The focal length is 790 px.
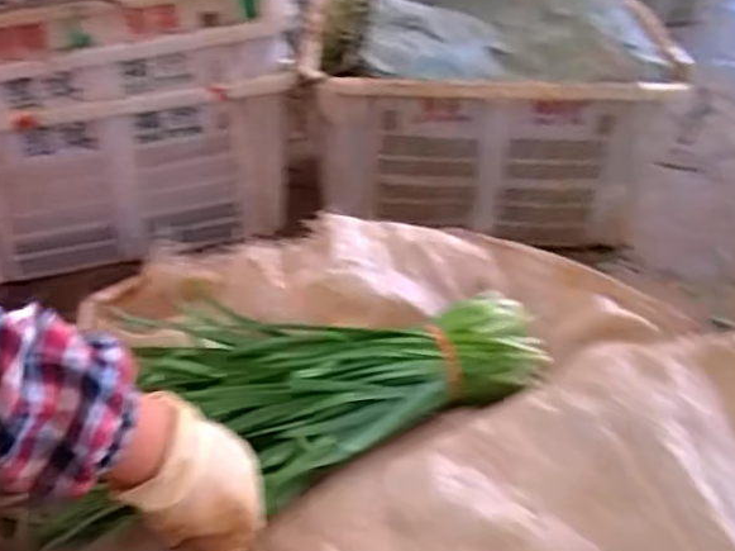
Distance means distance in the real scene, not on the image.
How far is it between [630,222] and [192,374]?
0.962 meters

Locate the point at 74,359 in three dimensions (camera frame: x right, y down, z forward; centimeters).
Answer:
(-16.0, 4.6, 42.7)

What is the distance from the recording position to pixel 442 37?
4.522ft

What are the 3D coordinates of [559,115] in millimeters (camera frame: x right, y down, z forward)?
(301, -250, 1252)

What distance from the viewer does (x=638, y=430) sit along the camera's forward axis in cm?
59.7

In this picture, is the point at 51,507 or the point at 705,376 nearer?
the point at 705,376

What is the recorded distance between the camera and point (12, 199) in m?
1.213

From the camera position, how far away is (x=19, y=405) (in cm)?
39.8

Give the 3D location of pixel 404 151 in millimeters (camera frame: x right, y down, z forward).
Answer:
(60, -206, 1313)

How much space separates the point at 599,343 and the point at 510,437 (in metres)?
0.173

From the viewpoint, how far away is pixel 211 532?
517 mm

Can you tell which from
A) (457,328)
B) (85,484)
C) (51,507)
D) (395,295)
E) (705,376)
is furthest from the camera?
(51,507)

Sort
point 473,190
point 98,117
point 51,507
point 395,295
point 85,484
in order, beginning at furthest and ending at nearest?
point 473,190
point 98,117
point 51,507
point 395,295
point 85,484

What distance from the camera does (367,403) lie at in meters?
0.645

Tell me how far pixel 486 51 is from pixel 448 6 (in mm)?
175

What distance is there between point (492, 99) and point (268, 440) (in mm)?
797

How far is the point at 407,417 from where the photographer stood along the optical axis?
659 millimetres

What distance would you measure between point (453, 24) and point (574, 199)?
0.383m

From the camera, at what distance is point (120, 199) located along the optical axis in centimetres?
128.2

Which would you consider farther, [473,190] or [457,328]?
[473,190]

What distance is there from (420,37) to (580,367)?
82.3 centimetres

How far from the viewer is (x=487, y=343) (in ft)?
2.294

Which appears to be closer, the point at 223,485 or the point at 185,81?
the point at 223,485
